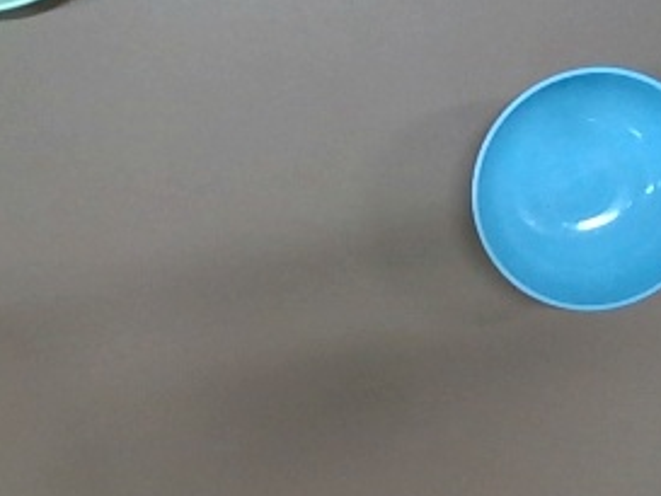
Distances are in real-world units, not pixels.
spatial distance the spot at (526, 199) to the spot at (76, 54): 10.9 inches.
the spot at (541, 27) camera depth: 21.2 inches.
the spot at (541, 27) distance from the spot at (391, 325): 7.8 inches.
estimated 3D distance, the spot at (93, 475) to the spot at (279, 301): 6.8 inches.
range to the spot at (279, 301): 22.9 inches.
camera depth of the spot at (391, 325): 22.9 inches.
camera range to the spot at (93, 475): 24.2 inches.
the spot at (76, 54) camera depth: 21.8 inches.
